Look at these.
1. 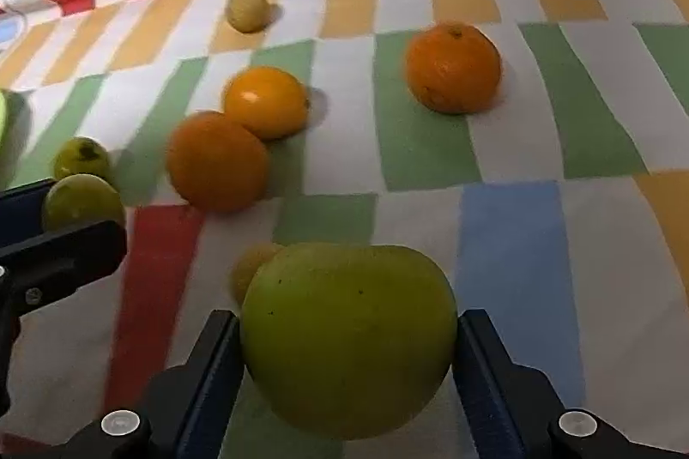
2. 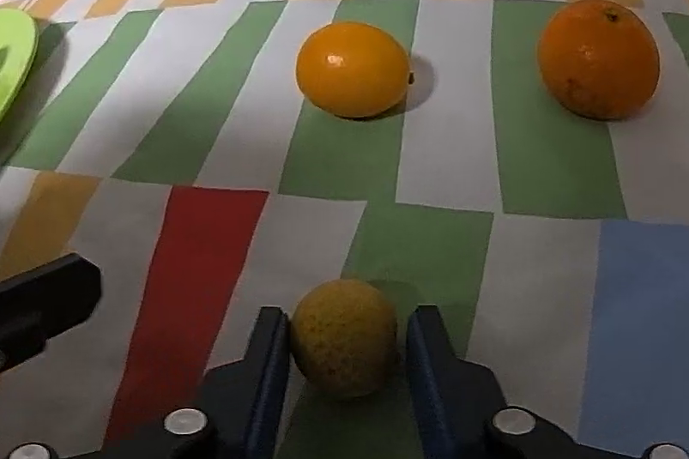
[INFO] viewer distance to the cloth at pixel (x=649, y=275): 12.7 cm
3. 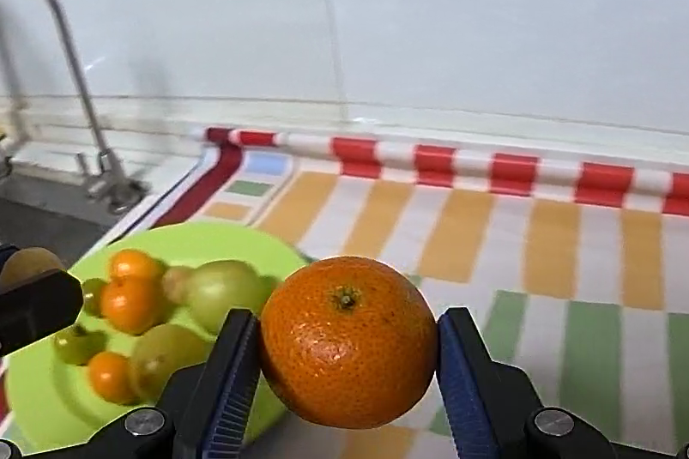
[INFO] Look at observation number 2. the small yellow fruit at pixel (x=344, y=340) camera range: 10.6 cm
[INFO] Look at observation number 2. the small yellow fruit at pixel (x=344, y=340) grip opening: 2.3 cm
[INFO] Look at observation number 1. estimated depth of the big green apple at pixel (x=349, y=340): 9.9 cm
